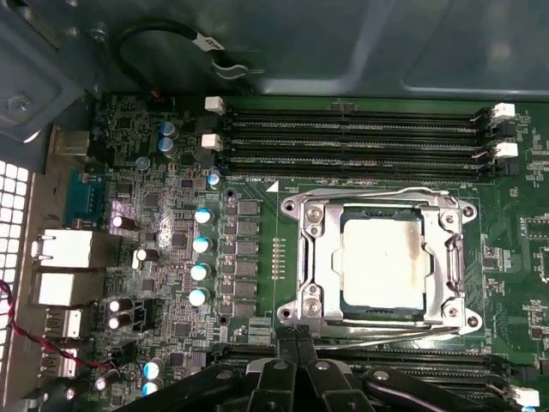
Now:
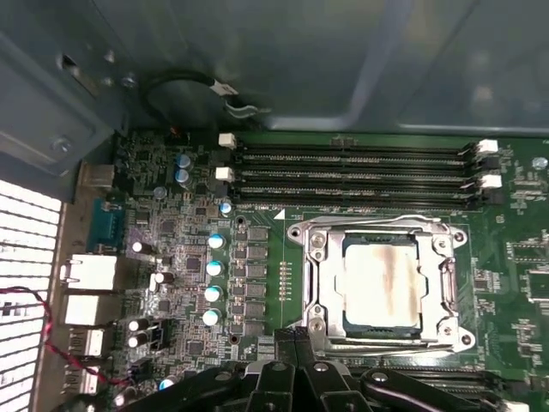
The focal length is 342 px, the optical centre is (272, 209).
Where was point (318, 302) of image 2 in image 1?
[314, 281]
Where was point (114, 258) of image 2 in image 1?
[89, 234]
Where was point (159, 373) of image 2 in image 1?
[144, 356]
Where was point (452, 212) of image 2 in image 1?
[461, 184]
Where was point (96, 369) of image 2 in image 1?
[74, 352]
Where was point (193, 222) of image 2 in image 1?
[179, 195]
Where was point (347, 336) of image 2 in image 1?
[345, 317]
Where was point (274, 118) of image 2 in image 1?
[267, 80]
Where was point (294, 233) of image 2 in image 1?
[288, 207]
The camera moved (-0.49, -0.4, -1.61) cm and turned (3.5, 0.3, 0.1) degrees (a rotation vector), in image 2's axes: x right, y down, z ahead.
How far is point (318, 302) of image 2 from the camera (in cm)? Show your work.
In image 1: (314, 281)
Lens distortion: small
Corrected for the turn = (314, 281) rotated by (-3.5, -0.3, -0.1) degrees = (313, 303)
Shift in x = 313 - 318 = -5 px, too small to triangulate
Depth by eye: about 18.5 cm
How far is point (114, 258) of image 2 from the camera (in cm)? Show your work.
In image 1: (89, 234)
Lens distortion: small
Corrected for the turn = (89, 234) rotated by (-3.5, -0.3, -0.1) degrees = (86, 256)
Shift in x = 86 - 114 = -28 px
Pixels from centre = 86 - 272 = -186 px
Depth = (focal length * move right - pixels from centre * move ahead) / shift = (342 * (-0.49) - (-186) * (-1.61)) / (-28) = (-167.58 - 299.46) / (-28) = -467.04 / (-28) = 16.7 cm
